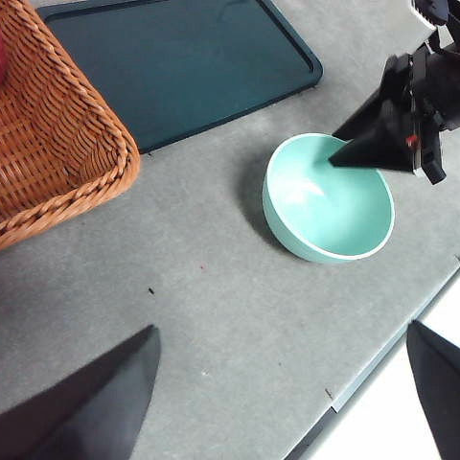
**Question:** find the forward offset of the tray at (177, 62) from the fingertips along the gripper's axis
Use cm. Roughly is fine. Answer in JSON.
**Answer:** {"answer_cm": 35}

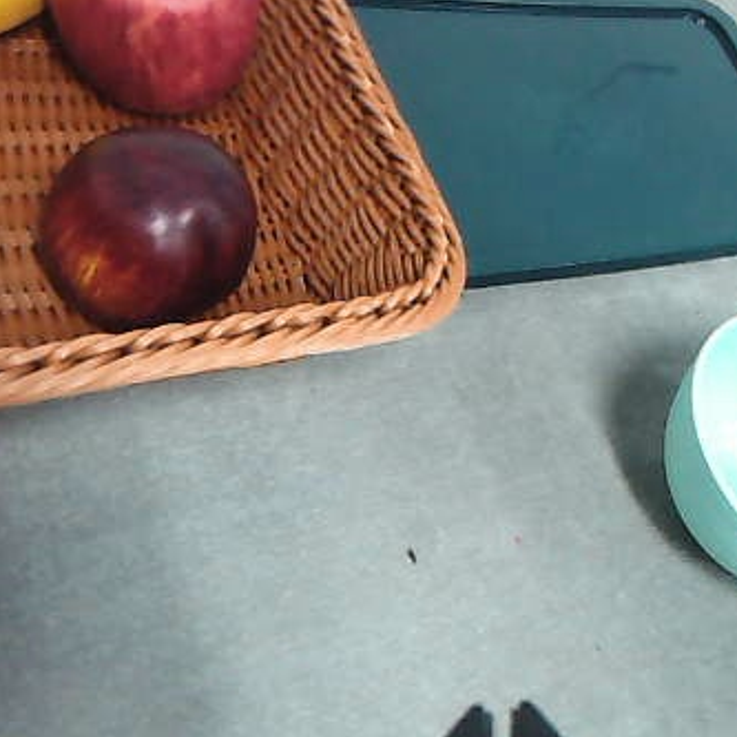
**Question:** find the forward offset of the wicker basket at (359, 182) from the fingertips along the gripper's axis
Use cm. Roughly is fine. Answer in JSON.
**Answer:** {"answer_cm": 27}

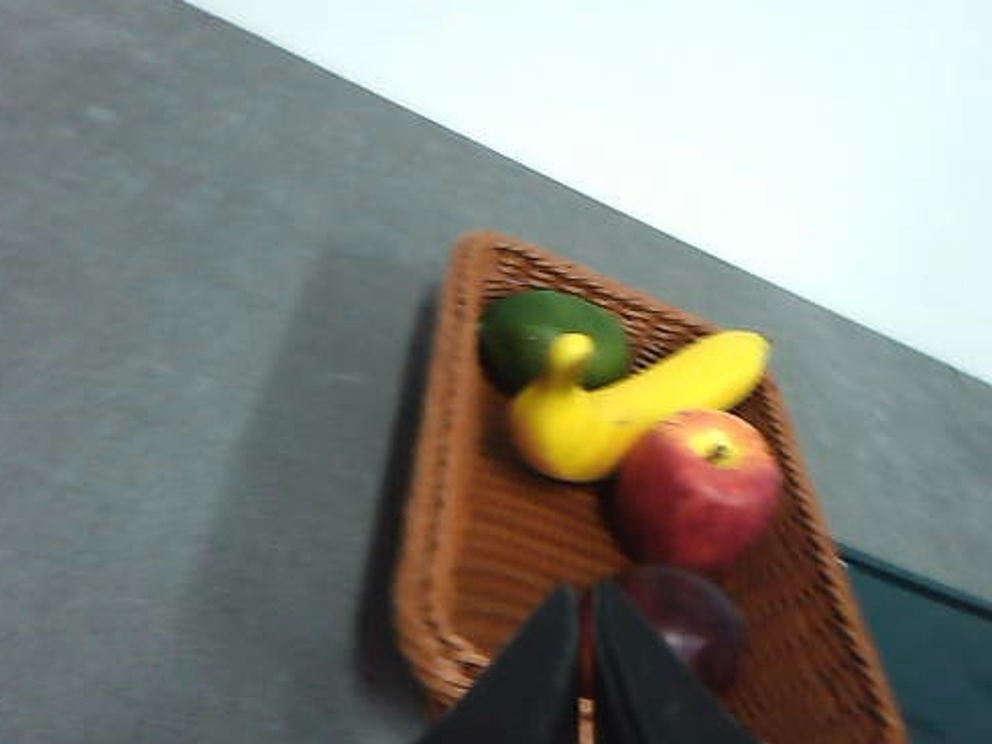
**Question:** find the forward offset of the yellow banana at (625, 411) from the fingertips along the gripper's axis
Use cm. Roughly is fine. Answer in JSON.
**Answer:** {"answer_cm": 30}

